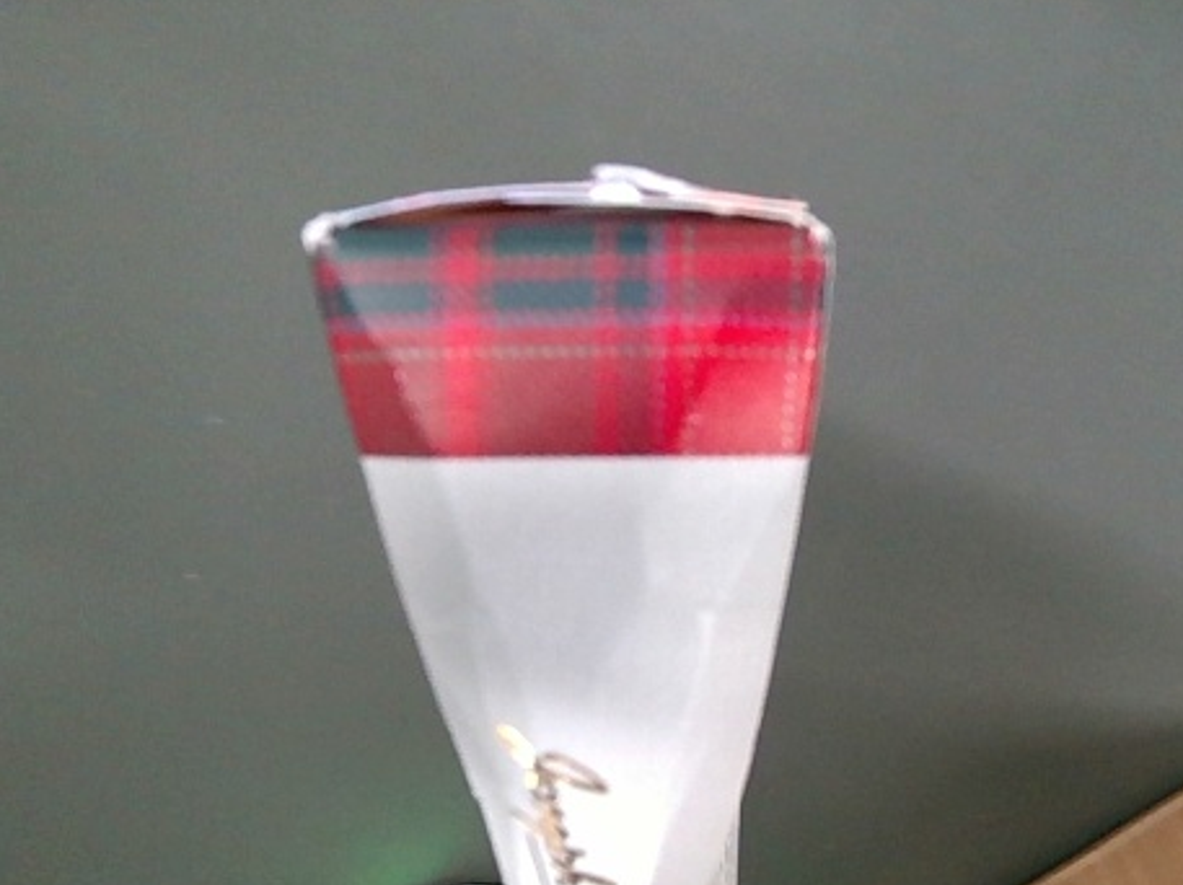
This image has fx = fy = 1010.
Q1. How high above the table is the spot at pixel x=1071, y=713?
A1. Relative to the table, the height of the spot at pixel x=1071, y=713 is 0.000 meters.

